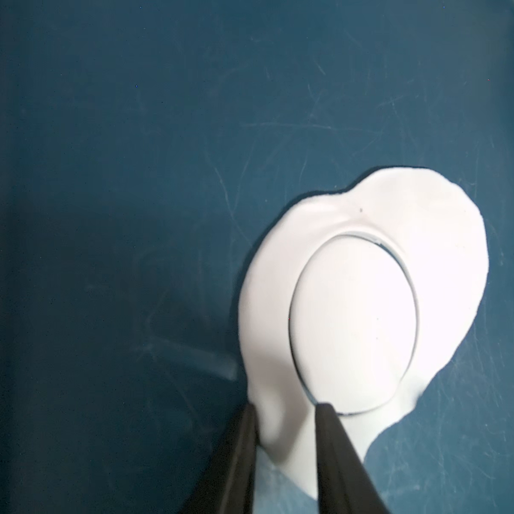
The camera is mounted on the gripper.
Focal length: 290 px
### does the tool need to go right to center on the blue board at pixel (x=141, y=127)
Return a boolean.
false

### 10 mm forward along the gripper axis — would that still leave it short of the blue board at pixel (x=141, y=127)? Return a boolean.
true

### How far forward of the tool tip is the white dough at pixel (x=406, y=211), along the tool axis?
approximately 0.060 m

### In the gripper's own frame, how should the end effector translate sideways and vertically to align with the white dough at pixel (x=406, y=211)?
0.052 m to the right; 0.045 m up

